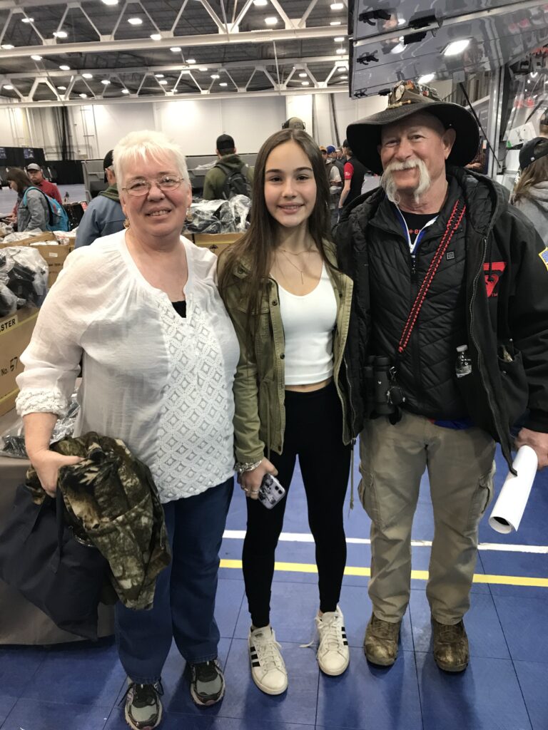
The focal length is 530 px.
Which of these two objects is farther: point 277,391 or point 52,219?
point 52,219

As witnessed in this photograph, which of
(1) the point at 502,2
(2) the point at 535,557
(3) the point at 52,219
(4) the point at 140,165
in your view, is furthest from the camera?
(3) the point at 52,219

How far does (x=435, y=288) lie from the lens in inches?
62.1

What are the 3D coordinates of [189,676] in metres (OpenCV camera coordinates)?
(-0.31, 1.14, 1.94)

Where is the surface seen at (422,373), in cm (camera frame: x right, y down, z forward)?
(46, 3, 165)

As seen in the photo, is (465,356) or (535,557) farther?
(535,557)

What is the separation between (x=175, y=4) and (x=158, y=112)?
814 centimetres

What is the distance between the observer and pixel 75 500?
133 centimetres

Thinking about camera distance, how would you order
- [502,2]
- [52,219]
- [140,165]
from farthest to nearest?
[52,219] > [502,2] > [140,165]

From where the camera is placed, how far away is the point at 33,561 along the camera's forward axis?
148 cm

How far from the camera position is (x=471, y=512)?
1.80 m

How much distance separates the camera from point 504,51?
14.6 feet

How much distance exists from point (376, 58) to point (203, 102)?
53.2 feet

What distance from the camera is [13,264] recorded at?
2.69m

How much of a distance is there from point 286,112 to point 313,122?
3.38 ft

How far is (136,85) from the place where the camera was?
17.5 m

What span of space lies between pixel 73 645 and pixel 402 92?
90.6 inches

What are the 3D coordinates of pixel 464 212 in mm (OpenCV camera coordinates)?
(574, -458, 1591)

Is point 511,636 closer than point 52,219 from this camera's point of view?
Yes

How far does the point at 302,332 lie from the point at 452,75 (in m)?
4.99

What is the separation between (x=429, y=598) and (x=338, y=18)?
1315 cm

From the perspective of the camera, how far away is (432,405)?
1.67 meters

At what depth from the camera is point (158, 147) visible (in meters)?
1.34
